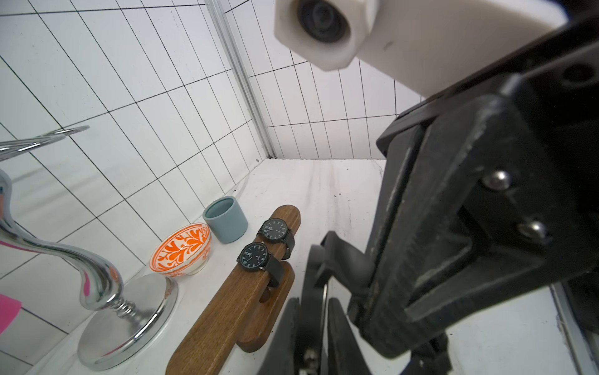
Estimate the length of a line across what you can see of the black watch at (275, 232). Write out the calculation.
Real size ≈ 5.7 cm
Edges: (265, 221), (292, 249)
Apparent size = sqrt((292 - 265)^2 + (249 - 221)^2) = 39 px
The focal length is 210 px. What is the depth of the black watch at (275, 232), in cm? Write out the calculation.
Distance = focal length * real size / apparent size = 210 * 5.7 / 39 = 30.7 cm
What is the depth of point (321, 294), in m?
0.081
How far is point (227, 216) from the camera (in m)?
0.436
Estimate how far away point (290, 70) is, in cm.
64.0
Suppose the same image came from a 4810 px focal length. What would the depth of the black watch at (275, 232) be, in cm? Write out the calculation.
Distance = focal length * real size / apparent size = 4810 * 5.7 / 39 = 703.0 cm
